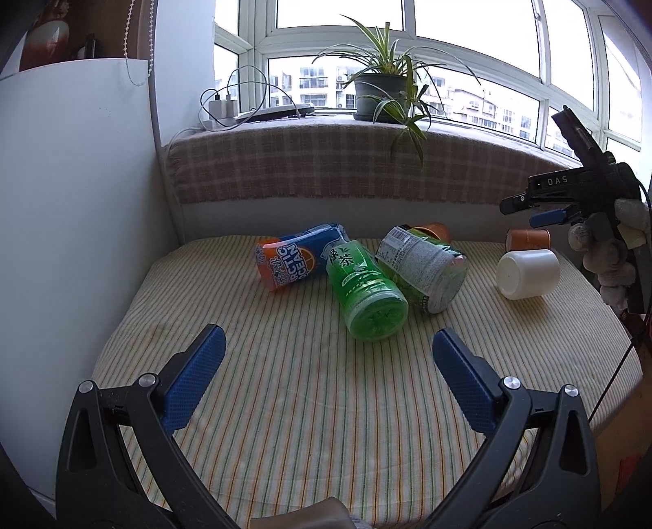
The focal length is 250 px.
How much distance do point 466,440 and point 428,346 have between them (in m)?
0.116

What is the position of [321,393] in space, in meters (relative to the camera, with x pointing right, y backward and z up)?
(-0.004, -0.209, -0.120)

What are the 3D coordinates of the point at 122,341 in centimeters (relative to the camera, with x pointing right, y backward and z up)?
(-26.3, -23.4, -10.1)

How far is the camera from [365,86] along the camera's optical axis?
0.451m

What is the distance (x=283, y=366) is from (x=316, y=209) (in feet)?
1.038

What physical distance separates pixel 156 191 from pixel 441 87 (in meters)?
1.281

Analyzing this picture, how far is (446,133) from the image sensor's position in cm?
38.4

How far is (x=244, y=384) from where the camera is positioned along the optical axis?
0.213 m

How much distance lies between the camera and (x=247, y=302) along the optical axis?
0.311 metres

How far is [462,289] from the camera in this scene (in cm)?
33.9

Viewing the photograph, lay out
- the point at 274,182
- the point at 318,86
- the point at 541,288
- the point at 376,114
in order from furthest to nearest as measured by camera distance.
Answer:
the point at 318,86 > the point at 274,182 > the point at 376,114 > the point at 541,288

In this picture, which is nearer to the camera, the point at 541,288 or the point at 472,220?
the point at 541,288

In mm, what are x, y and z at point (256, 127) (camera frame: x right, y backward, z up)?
(-125, -396, 245)

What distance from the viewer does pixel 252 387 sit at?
0.691 feet

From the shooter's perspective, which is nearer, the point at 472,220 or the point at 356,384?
the point at 356,384

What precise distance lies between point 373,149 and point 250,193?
242 millimetres

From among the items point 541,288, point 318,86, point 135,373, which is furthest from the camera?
point 318,86

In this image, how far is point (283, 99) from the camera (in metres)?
1.017

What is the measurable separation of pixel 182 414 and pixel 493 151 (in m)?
0.573

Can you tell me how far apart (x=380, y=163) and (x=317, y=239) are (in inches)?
7.91

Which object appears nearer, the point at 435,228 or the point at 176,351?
the point at 176,351

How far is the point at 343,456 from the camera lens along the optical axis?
0.517ft

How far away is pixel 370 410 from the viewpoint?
0.194m
